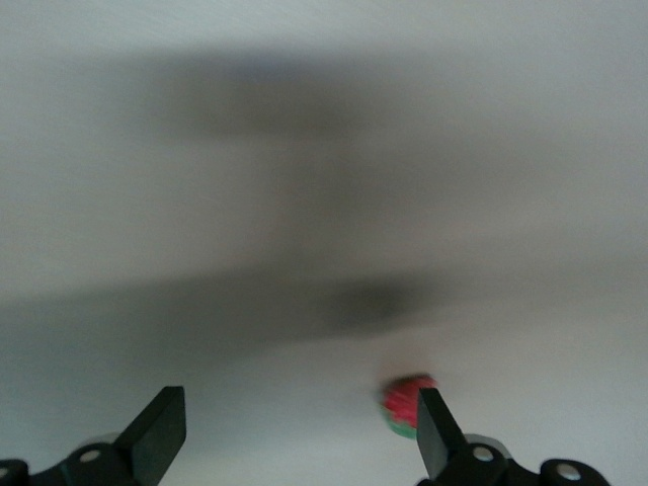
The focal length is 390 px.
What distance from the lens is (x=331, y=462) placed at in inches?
10.35

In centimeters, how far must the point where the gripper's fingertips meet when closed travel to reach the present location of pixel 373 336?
6.6

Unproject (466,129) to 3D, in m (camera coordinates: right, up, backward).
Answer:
(0.061, 0.052, -0.172)

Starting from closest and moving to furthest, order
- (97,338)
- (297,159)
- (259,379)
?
(297,159) → (97,338) → (259,379)

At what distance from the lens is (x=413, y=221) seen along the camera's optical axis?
0.188 metres

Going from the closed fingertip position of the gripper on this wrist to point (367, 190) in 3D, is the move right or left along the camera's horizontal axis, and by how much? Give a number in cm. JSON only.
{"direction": "right", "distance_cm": 2.8}

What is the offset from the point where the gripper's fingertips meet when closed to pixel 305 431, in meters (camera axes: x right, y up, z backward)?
(-0.003, -0.054, -0.081)

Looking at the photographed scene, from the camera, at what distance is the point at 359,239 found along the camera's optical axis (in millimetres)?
189

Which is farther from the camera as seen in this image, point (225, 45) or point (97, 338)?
point (97, 338)

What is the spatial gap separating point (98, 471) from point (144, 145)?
0.372 feet

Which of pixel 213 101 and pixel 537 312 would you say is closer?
pixel 213 101

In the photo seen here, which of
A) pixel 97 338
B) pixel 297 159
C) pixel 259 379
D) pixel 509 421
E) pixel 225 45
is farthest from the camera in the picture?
pixel 509 421

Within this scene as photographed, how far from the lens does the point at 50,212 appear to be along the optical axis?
0.527 ft

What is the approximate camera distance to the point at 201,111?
0.152 m

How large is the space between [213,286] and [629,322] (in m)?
0.253

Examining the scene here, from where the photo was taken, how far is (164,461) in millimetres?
131

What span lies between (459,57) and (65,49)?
0.147 metres

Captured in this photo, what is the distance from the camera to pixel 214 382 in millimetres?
216

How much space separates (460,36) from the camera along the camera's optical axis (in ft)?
0.505

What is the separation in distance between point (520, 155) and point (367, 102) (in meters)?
0.078

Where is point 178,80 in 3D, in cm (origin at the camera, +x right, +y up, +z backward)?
(-5.6, 6.3, -14.6)

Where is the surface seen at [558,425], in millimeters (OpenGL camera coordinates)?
(169, -131, -285)

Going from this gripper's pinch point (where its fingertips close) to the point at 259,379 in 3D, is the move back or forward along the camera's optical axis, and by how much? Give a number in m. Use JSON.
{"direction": "forward", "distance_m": 0.055}

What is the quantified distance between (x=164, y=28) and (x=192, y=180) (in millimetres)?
56

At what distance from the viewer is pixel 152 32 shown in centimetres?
13.8

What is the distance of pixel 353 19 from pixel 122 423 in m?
0.235

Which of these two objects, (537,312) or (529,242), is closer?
(529,242)
